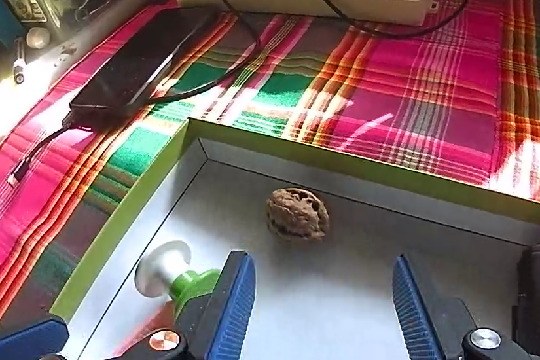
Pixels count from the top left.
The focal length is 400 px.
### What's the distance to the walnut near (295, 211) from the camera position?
18 cm

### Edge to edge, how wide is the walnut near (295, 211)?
3 cm

